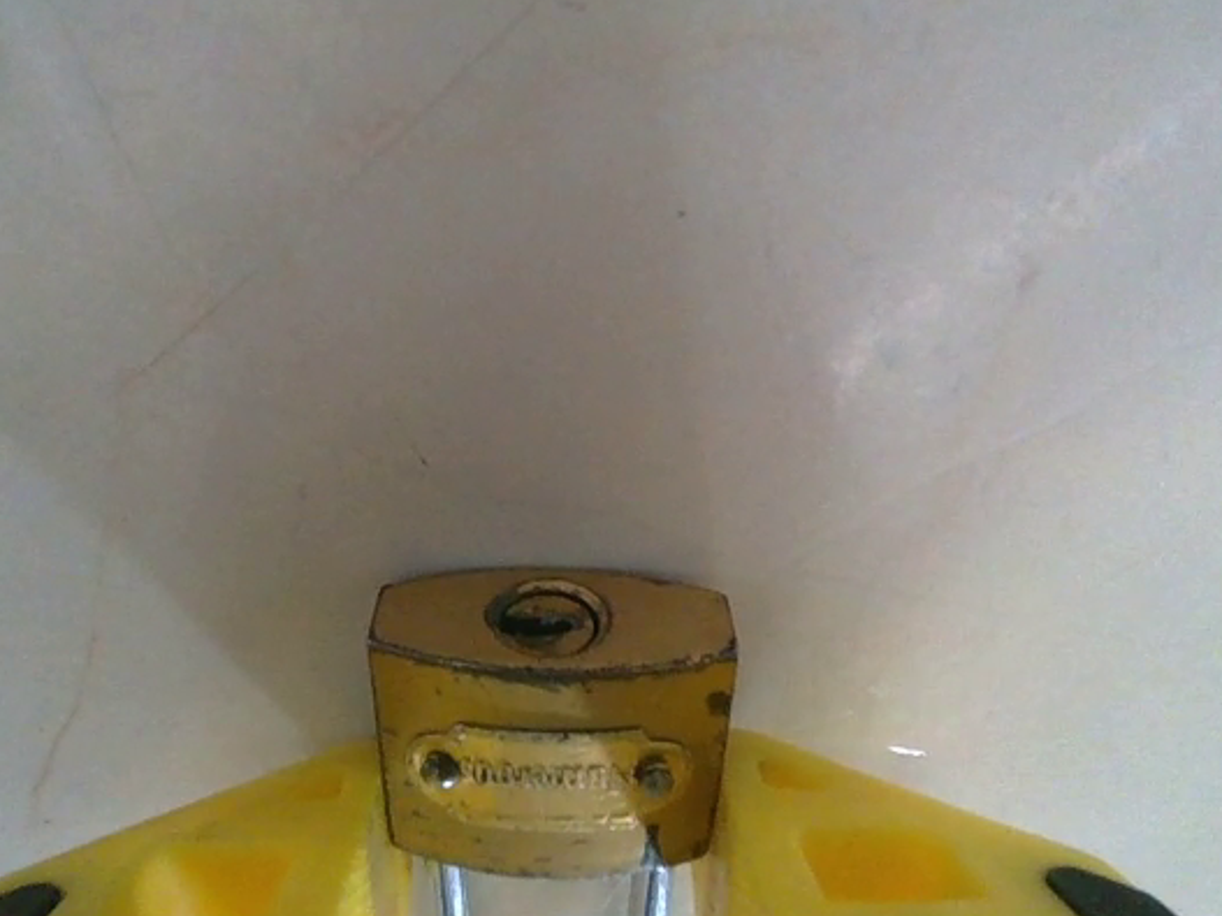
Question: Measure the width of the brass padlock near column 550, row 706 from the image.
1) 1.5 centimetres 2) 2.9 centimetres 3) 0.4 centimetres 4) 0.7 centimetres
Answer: 2

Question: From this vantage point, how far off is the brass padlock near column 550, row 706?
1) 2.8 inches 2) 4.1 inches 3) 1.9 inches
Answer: 1

